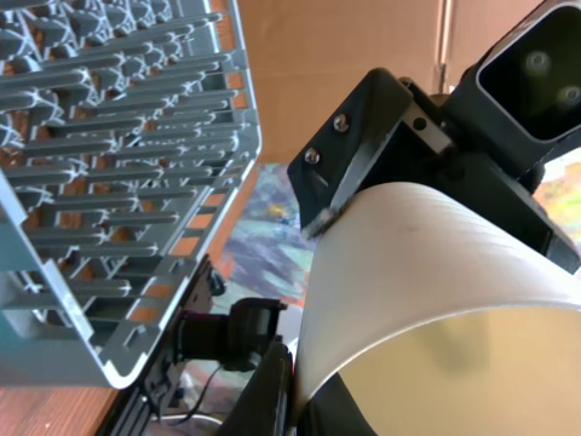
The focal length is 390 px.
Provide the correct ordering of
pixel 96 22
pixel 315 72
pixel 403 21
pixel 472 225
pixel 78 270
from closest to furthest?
pixel 472 225
pixel 78 270
pixel 96 22
pixel 403 21
pixel 315 72

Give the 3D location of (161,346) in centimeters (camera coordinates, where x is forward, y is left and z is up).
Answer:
(49.1, 16.1, -16.1)

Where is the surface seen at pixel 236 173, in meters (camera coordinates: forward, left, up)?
(0.608, 0.083, 0.068)

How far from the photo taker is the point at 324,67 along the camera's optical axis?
2.654 ft

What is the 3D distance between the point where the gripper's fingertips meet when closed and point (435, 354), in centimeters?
5.5

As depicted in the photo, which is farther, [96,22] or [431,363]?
[96,22]

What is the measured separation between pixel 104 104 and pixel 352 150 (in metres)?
0.367

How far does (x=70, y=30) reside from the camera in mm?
375

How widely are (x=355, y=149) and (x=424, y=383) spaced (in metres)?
0.081

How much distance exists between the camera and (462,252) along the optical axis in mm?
81

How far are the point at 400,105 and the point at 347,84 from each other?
715mm

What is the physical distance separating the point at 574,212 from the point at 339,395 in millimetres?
1063

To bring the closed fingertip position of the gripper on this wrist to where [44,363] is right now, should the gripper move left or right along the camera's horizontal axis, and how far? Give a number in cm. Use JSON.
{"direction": "left", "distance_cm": 17.9}

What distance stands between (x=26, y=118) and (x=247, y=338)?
0.323 meters

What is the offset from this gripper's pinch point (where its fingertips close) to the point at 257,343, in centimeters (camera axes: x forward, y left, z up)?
(38.2, 4.1, -11.8)

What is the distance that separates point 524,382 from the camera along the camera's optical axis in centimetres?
10.9

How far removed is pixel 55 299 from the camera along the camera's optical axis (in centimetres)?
24.5

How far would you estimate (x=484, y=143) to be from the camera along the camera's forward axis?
0.170 m

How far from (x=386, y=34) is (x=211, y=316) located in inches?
24.22

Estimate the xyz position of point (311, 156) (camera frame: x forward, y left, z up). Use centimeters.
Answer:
(15.8, -0.9, 2.5)

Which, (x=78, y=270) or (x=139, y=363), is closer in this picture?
(x=139, y=363)

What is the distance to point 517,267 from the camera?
0.244ft

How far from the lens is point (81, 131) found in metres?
0.380

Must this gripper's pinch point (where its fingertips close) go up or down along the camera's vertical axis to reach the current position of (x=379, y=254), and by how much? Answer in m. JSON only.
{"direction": "up", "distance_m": 0.026}

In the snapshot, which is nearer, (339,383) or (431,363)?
(339,383)

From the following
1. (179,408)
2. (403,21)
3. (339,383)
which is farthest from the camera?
(403,21)

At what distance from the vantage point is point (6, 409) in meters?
0.313
